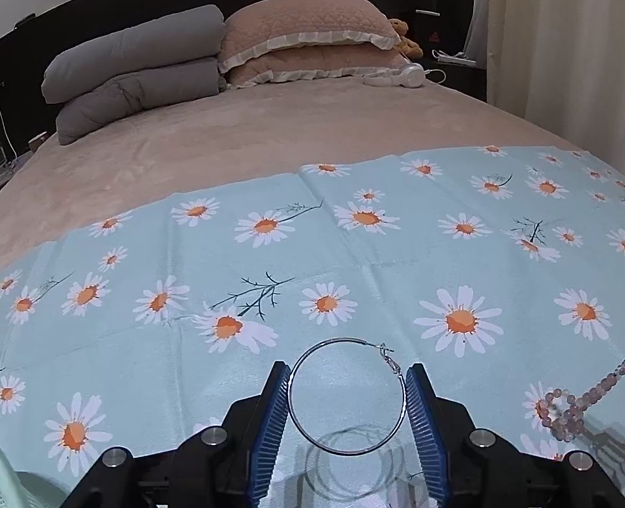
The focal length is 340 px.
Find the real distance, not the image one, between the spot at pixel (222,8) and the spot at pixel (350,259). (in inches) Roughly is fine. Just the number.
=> 56
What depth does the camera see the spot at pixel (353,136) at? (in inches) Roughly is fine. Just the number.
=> 22
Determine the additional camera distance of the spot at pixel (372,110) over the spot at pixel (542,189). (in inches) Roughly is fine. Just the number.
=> 12
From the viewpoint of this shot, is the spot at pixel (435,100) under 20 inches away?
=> No.
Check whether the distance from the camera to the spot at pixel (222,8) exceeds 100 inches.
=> No.
